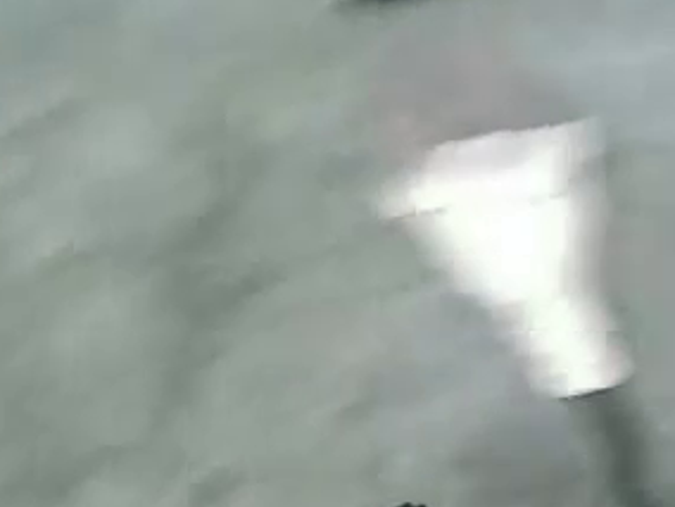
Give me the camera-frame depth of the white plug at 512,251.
15.8 centimeters
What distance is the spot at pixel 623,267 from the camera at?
15.8 centimeters
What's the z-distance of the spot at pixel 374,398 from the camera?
16.4 centimeters
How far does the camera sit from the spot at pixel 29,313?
16.0 centimeters
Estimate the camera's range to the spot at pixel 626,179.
15.4 centimeters
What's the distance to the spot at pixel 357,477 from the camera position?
16.8 centimeters
